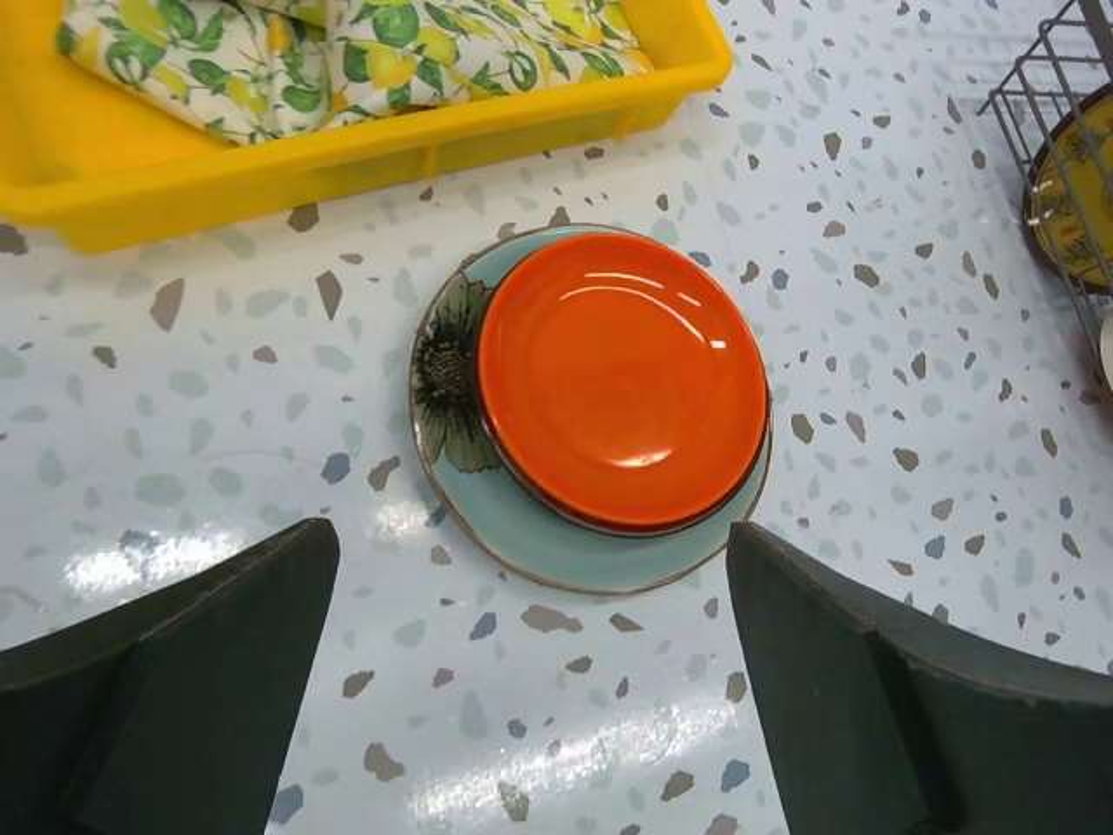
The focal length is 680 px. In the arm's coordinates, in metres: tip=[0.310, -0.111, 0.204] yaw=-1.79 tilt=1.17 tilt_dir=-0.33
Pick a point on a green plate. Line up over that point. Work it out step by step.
Green plate: pixel (461, 470)
Where the gripper would land: (440, 592)
Gap right in the image: about 0.005 m
Gap up in the image: about 0.055 m
Image right, in the arm's axes = (cos(yaw), sin(yaw)) = (cos(-1.79), sin(-1.79)) = (-0.217, -0.976)
Image up, in the arm's axes = (-sin(yaw), cos(yaw)) = (0.976, -0.217)
Move = gap right * image right + gap up * image up = 0.005 * (-0.217, -0.976) + 0.055 * (0.976, -0.217) = (0.053, -0.017) m
New position = tip + move = (0.310, -0.111) + (0.053, -0.017) = (0.363, -0.128) m
Length of the move = sqrt(0.053^2 + (-0.017)^2) = 0.056 m
Lined up to begin with (within 0.02 m)? 0.056 >= 0.02, so no
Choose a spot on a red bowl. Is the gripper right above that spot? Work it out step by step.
Red bowl: pixel (625, 383)
Where the gripper would land: (440, 592)
Gap right in the image: about 0.084 m
Gap up in the image: about 0.104 m
Image right, in the arm's axes = (cos(yaw), sin(yaw)) = (cos(-1.79), sin(-1.79)) = (-0.217, -0.976)
Image up, in the arm's axes = (-sin(yaw), cos(yaw)) = (0.976, -0.217)
Move = gap right * image right + gap up * image up = 0.084 * (-0.217, -0.976) + 0.104 * (0.976, -0.217) = (0.083, -0.105) m
New position = tip + move = (0.310, -0.111) + (0.083, -0.105) = (0.393, -0.216) m
Length of the move = sqrt(0.083^2 + (-0.105)^2) = 0.134 m
Lined up (within 0.02 m)? 0.134 >= 0.02, so no
